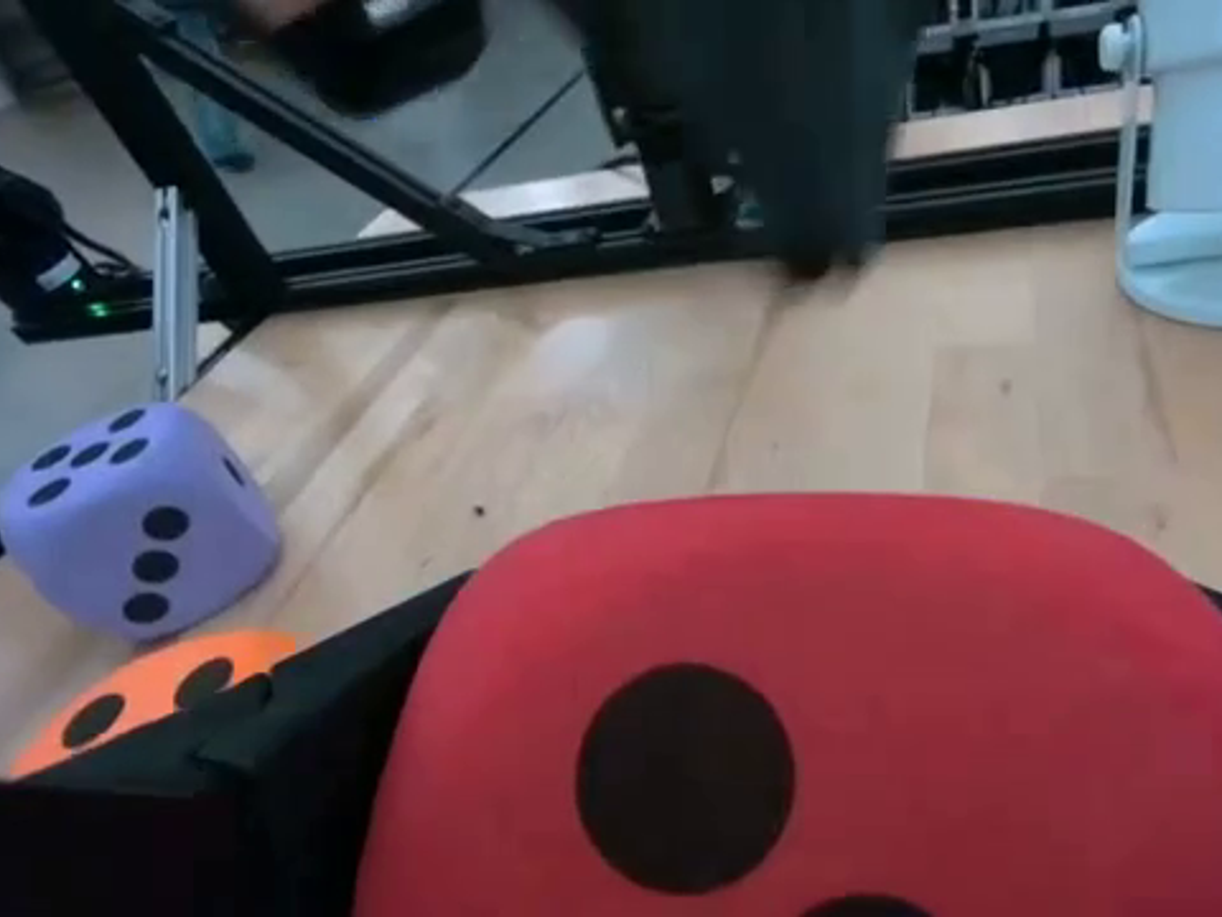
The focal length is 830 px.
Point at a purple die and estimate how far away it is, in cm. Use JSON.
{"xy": [138, 520], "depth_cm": 33.9}
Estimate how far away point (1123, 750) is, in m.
0.065
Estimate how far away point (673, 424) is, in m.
0.405
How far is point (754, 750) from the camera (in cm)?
6.7
